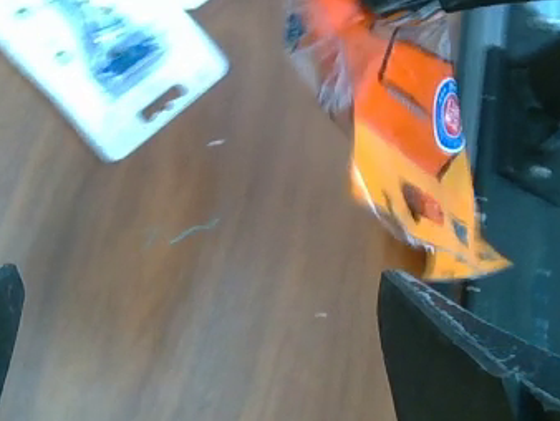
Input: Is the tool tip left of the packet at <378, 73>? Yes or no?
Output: Yes
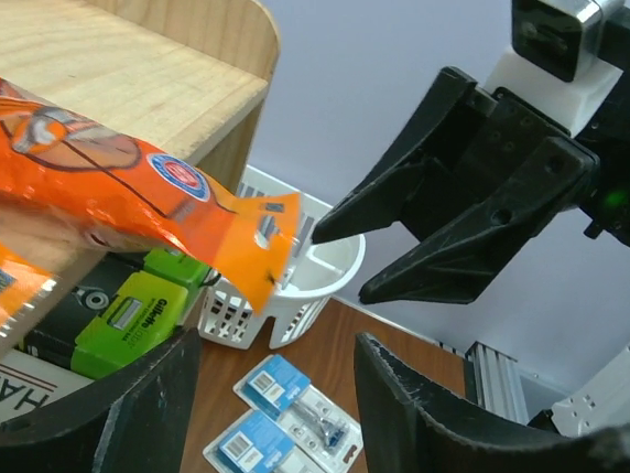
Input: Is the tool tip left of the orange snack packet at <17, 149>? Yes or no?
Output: No
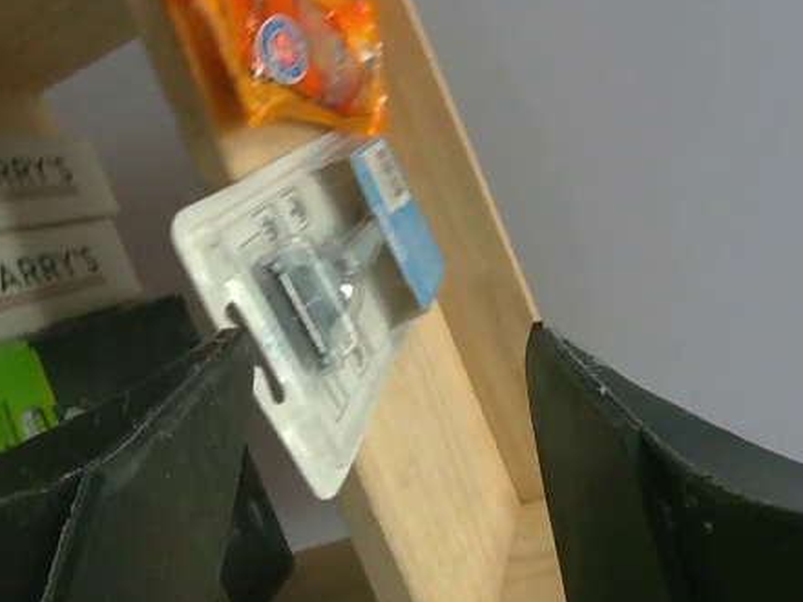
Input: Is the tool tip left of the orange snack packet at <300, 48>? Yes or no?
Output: No
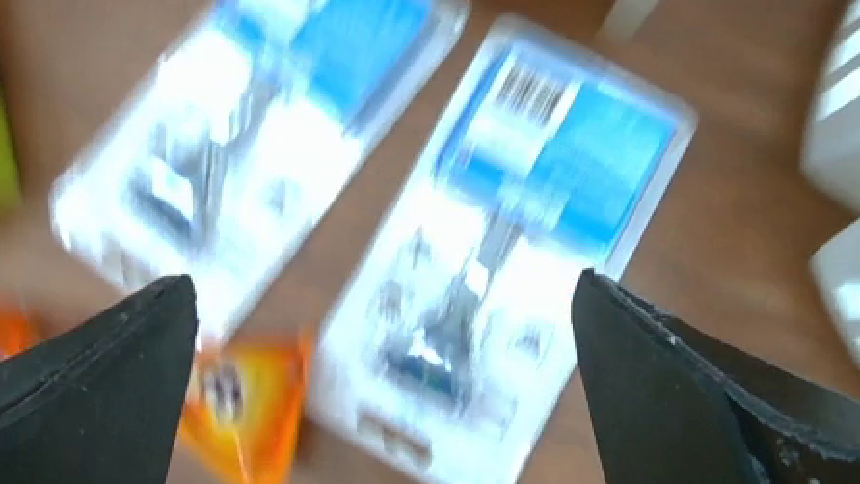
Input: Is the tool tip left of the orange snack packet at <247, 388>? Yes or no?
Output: No
